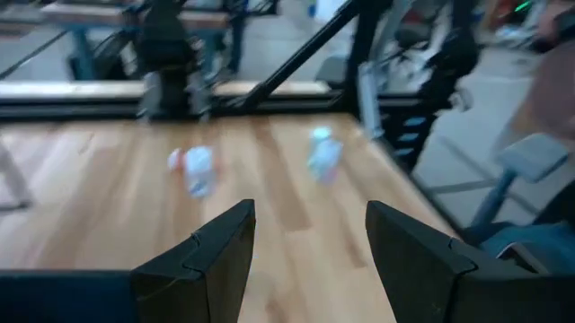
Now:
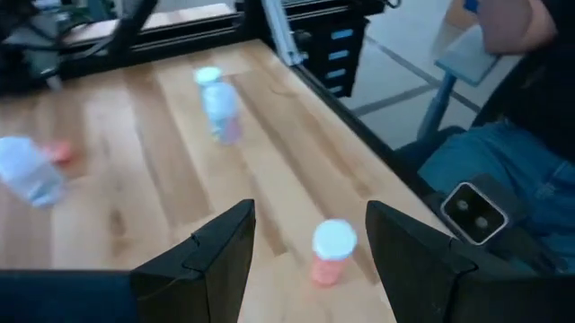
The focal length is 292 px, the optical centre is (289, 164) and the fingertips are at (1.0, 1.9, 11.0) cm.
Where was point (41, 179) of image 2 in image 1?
[199, 179]
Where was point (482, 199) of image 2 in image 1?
[525, 258]
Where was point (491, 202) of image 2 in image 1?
[532, 258]
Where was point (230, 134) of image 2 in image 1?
[326, 177]
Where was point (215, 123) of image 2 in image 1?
[317, 166]
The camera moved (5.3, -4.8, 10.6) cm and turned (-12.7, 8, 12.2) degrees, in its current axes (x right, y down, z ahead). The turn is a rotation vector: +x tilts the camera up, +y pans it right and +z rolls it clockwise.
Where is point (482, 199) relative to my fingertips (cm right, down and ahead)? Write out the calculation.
Match in image 1: (525, 258)
Lens distortion: small
With the camera's turn undone = (525, 258) rotated by (12.7, -8, -12.2) degrees = (465, 144)
Parallax in y = 144 − 199 = -55 px
Pixels from centre = 144 − 164 = -20 px
Depth = (focal length × move down − pixels from centre × move ahead) ÷ parallax = (292 × (-4.8) − (-20) × 10.6) ÷ (-55) = (-1401.6 − (-212)) ÷ (-55) = -1189.6 ÷ (-55) = 21.6 cm
Right of the camera ≈ 14.4 cm
Down from the camera ≈ 2.7 cm
From the fingertips = (right, down, depth) − fingertips = (14.4, 2.7, 21.6) − (1.0, 1.9, 11.0) = (13.4, 0.8, 10.6) cm
Is that point where the fingertips would close? no
